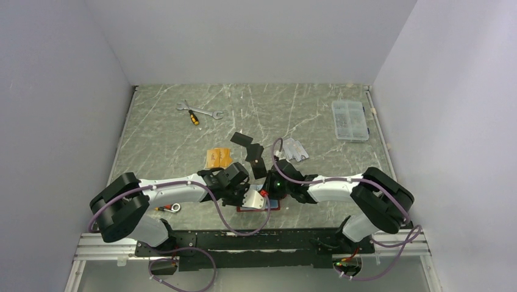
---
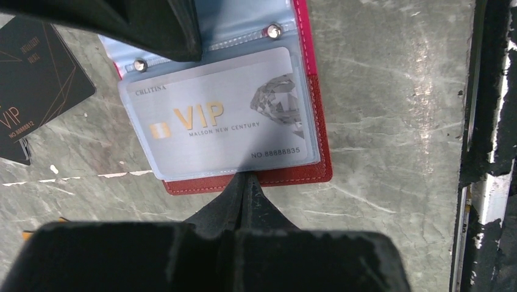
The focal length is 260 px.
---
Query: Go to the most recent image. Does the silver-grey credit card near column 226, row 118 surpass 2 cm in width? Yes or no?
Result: yes
